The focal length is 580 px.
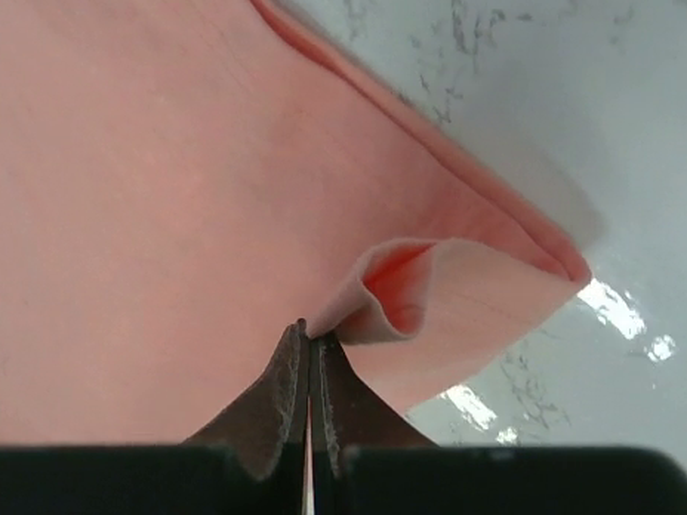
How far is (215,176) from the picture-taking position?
221 mm

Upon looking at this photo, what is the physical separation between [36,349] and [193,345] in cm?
14.4

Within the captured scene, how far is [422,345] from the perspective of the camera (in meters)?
0.205

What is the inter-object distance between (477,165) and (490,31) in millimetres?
37

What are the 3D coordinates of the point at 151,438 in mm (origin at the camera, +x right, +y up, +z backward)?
(-115, -109, -341)

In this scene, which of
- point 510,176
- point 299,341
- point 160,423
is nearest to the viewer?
point 299,341

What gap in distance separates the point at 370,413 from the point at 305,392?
15 mm

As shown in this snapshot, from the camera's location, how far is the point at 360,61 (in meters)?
0.174

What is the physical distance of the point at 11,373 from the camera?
38.6 cm

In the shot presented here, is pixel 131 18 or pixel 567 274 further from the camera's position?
pixel 131 18

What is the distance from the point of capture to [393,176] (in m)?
0.188

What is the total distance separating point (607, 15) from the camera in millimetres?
142

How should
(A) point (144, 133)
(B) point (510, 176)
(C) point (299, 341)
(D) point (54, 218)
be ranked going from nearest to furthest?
1. (C) point (299, 341)
2. (B) point (510, 176)
3. (A) point (144, 133)
4. (D) point (54, 218)

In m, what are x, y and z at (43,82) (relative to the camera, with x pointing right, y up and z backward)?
(-0.127, 0.074, -0.238)

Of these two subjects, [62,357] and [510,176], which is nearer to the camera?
[510,176]

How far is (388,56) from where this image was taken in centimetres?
17.0

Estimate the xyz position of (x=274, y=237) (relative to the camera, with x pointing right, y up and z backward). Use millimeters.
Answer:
(-27, 8, -222)

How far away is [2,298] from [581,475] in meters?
0.381

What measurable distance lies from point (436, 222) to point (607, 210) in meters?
0.050

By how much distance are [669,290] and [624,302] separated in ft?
0.042

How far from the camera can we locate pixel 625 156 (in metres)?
0.155

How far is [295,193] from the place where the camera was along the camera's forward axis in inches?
8.18
